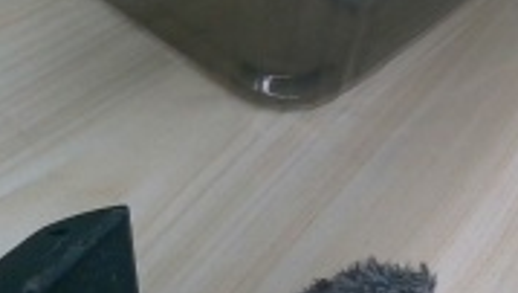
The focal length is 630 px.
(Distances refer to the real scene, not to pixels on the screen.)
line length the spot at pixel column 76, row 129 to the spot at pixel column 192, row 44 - 1.9 in
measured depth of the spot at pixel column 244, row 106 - 8.7 in
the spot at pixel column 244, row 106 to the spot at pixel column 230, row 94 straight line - 0.3 in
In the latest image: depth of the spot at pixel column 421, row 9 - 9.3 in
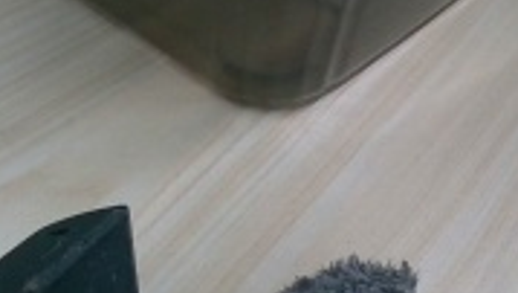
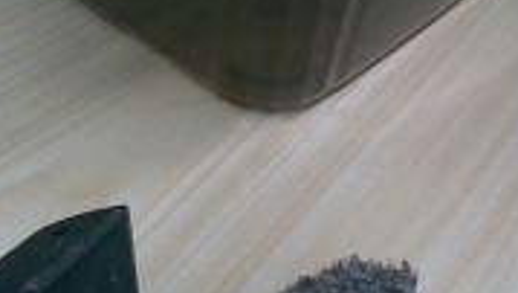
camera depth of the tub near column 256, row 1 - 7.6 in
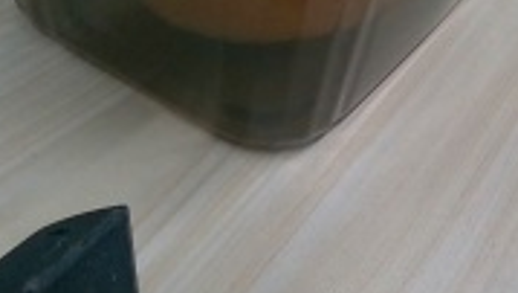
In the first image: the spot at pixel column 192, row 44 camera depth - 8.9 in
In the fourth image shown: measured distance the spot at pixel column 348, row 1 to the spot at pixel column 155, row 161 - 3.0 in
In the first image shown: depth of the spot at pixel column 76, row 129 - 8.2 in
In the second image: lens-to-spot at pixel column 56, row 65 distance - 9.0 in
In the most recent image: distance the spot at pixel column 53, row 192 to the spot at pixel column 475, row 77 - 6.4 in
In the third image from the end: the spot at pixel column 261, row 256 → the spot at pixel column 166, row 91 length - 2.9 in
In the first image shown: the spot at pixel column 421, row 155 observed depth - 8.3 in
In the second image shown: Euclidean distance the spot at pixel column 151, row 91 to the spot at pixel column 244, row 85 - 1.2 in
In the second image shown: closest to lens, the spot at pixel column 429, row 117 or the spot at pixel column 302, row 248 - The spot at pixel column 302, row 248
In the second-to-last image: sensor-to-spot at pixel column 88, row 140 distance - 8.2 in
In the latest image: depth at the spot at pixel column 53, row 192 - 7.5 in
